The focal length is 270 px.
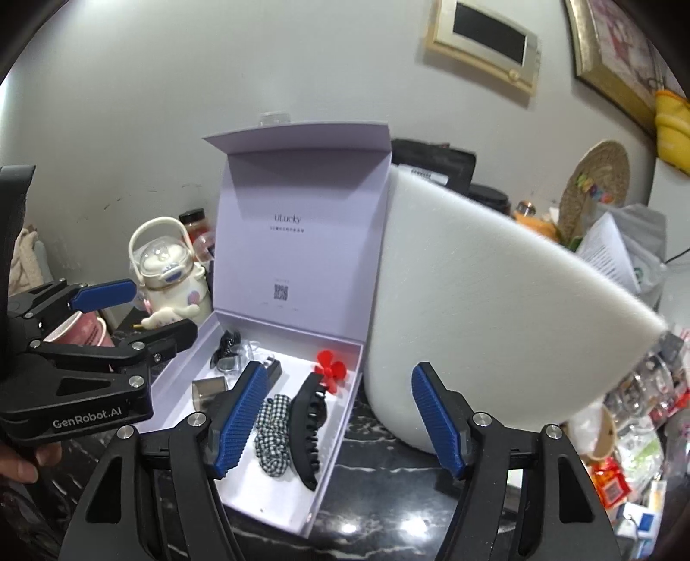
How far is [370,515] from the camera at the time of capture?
0.642 ft

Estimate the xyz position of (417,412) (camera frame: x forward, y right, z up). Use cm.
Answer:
(23.1, 7.5, -11.4)

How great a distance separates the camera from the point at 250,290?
1.095 ft

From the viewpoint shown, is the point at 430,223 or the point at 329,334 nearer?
the point at 430,223

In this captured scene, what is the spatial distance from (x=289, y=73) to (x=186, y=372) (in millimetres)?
513

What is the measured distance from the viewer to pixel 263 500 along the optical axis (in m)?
0.204

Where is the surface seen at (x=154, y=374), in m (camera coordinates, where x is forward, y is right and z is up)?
(0.323, -0.286, -0.122)

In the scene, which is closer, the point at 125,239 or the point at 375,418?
the point at 375,418

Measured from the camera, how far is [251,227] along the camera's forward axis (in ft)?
1.038

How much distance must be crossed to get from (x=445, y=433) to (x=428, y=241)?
0.432 ft

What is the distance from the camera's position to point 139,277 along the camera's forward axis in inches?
11.25

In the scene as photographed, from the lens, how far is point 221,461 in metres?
0.061

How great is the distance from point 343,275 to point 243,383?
0.215 meters

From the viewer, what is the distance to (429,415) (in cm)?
9.0

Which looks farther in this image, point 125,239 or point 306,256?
point 125,239

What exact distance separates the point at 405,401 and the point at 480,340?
115mm

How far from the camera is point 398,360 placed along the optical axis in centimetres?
23.9

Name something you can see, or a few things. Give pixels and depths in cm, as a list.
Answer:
- open box [181, 409]: 28.0 cm
